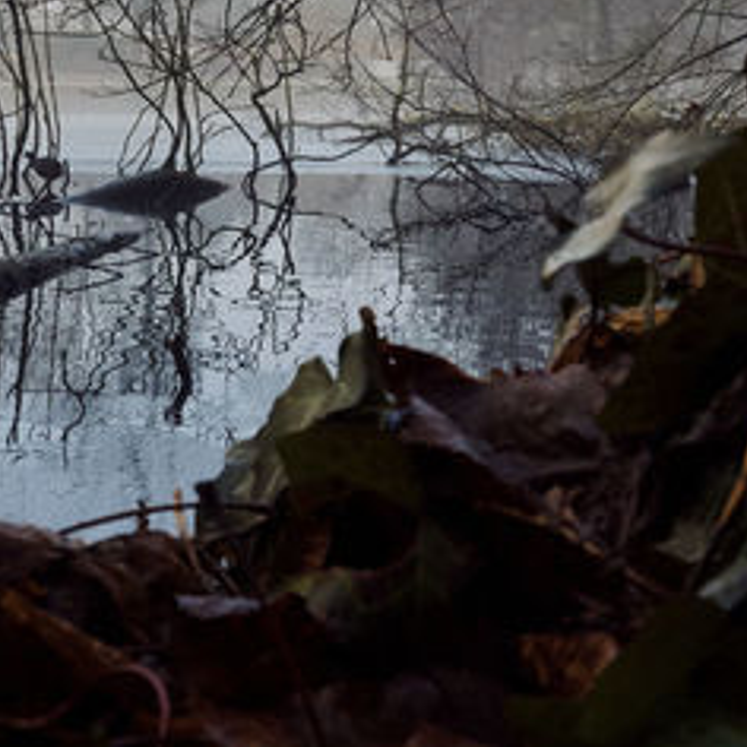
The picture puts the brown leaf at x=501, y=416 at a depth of 25.1 inches.
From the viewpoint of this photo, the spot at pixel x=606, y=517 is 23.2 inches away.
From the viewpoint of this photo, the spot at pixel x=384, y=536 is 24.3 inches away.
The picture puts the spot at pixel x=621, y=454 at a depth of 23.6 inches.
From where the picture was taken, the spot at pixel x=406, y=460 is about 23.1 inches away.
